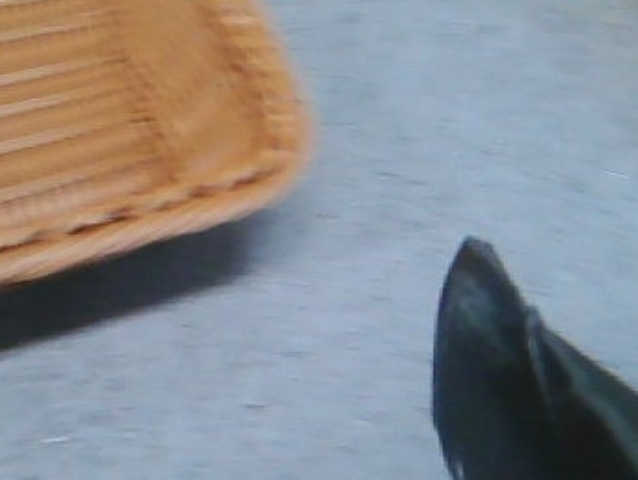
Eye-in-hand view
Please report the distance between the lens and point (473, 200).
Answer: 36.6cm
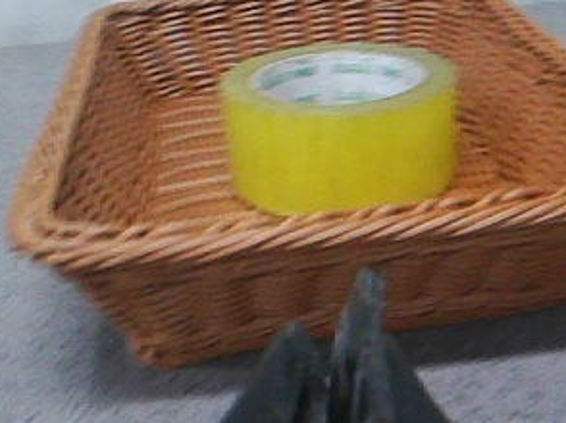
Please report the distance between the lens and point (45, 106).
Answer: 63.6cm
